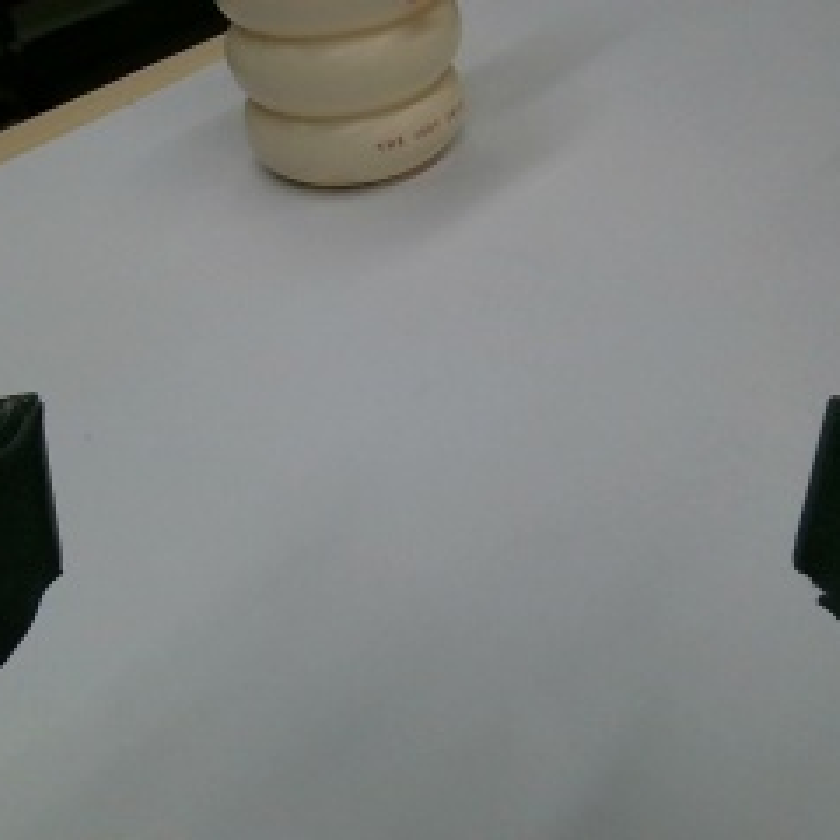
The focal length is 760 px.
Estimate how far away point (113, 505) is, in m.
0.225
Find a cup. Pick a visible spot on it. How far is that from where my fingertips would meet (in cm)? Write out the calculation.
Where the fingertips would meet: pixel (442, 433), depth ≈ 11.2 cm
Cup: pixel (341, 96), depth ≈ 30.3 cm
Forward = object depth - fingertip depth = 30.3 - 11.2 = 19.1 cm
Right of the fingertips ≈ -2.3 cm
Down from the fingertips ≈ -13.2 cm
Distance = √(forward² + right² + down²) = √(19.1² + (-2.3)² + (-13.2)²) = 23.3 cm
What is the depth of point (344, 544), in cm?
20.6
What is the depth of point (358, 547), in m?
0.205
